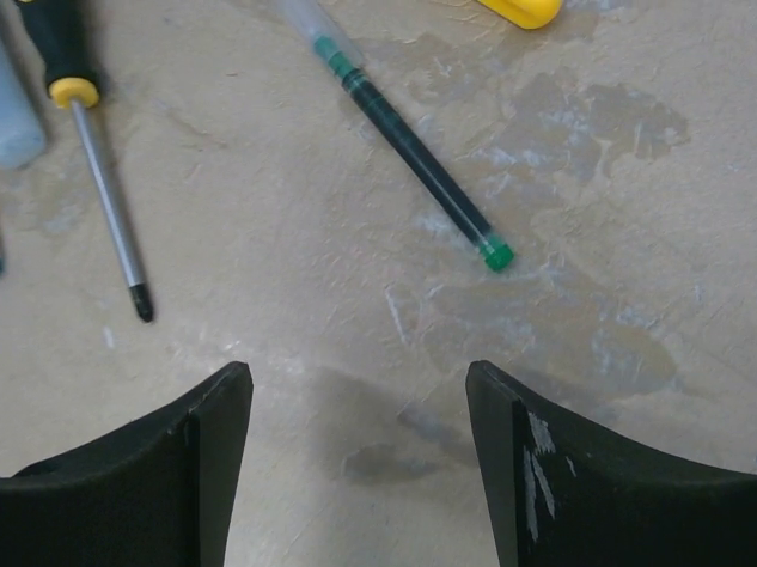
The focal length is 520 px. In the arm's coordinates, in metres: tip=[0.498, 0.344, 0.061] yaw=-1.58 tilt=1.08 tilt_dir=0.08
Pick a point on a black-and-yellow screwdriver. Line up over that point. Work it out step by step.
Black-and-yellow screwdriver: pixel (69, 44)
Going straight down, the gripper lands at: (377, 394)
Gap right in the image ≈ -0.121 m
Gap up in the image ≈ 0.141 m
Image right, in the arm's axes = (cos(yaw), sin(yaw)) = (cos(-1.58), sin(-1.58)) = (-0.009, -1.000)
Image up, in the arm's axes = (-sin(yaw), cos(yaw)) = (1.000, -0.009)
Move = gap right × image right + gap up × image up = -0.121 × (-0.009, -1.000) + 0.141 × (1.000, -0.009) = (0.142, 0.120) m
Goal = tip + move = (0.498, 0.344) + (0.142, 0.120) = (0.640, 0.464) m
Distance to move = √(0.142² + 0.120²) = 0.186 m
Lined up to begin with (within 0.02 m)? 0.186 ≥ 0.02, so no
